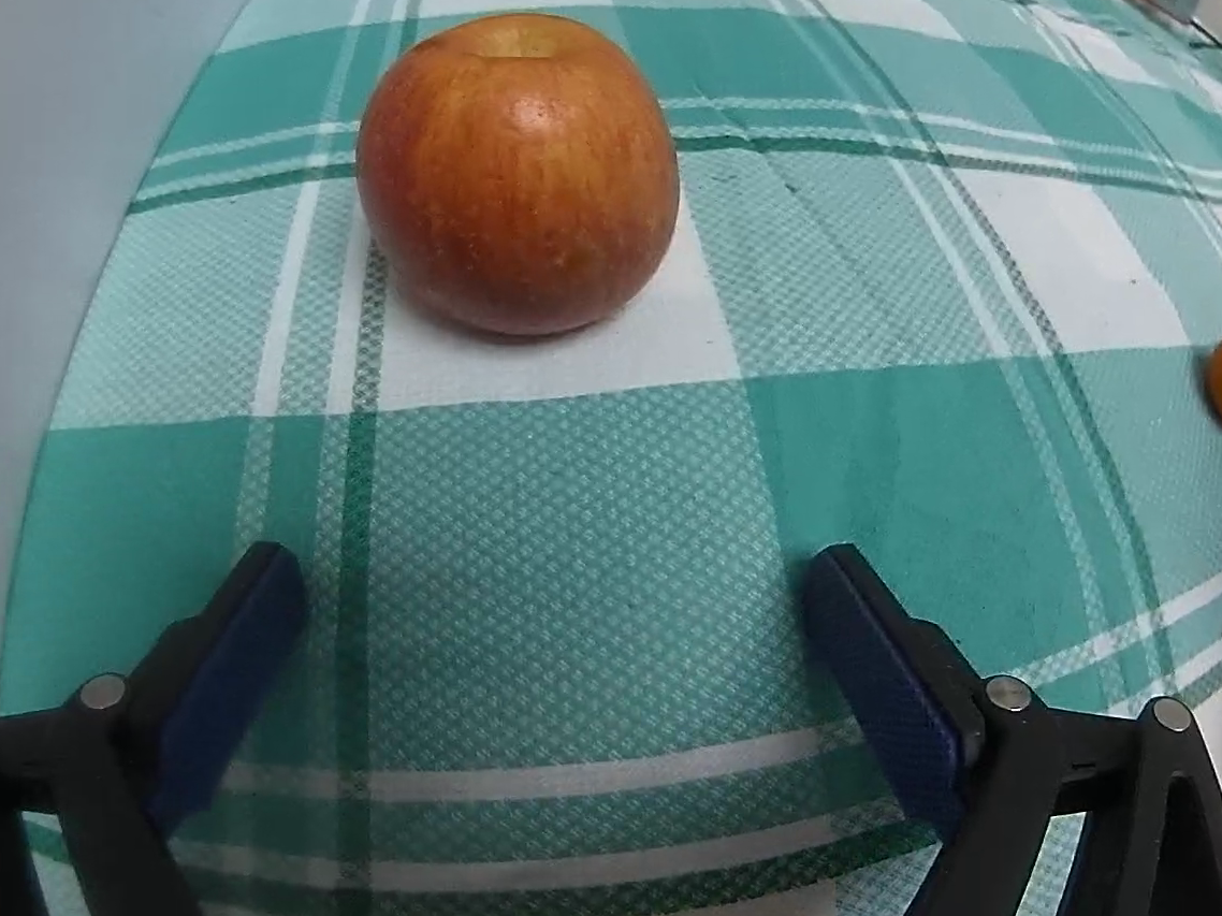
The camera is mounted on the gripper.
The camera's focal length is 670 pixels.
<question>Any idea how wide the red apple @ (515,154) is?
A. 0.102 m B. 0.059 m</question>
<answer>B.</answer>
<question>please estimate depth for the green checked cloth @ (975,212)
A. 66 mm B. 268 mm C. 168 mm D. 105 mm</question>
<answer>C.</answer>
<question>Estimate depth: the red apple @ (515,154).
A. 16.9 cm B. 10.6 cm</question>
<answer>B.</answer>
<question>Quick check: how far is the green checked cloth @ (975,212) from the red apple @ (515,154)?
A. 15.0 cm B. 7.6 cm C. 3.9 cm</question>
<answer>A.</answer>
